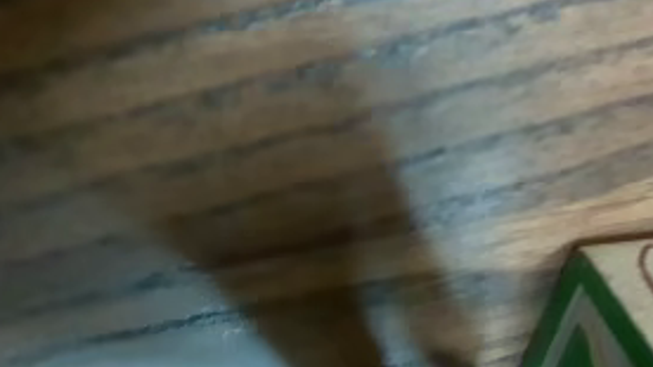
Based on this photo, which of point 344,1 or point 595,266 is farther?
point 595,266

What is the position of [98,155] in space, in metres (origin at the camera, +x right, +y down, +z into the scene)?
(-0.018, -0.002, 0.063)

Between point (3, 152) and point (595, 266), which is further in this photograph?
point (595, 266)

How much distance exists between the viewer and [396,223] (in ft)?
0.250

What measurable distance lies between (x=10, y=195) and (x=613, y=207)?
0.197ft

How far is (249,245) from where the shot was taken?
0.240 ft

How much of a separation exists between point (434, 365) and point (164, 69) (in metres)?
0.054

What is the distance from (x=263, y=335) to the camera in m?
0.083

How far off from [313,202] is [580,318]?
3.6cm

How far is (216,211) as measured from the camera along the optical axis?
7.0 centimetres

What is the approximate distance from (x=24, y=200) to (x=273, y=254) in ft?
0.073

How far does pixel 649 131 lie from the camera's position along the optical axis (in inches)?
3.01

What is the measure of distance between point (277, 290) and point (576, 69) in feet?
0.118

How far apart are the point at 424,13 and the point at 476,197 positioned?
0.023 metres

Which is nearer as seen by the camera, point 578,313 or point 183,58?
point 183,58

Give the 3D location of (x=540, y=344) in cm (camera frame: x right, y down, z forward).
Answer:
(2.7, 2.0, 9.4)

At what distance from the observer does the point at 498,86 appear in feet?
0.222

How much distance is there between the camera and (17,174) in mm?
62

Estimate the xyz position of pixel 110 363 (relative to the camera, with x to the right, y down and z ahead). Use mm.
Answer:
(-21, 18, 79)

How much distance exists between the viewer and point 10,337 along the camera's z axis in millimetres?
74

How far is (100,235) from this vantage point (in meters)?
0.068
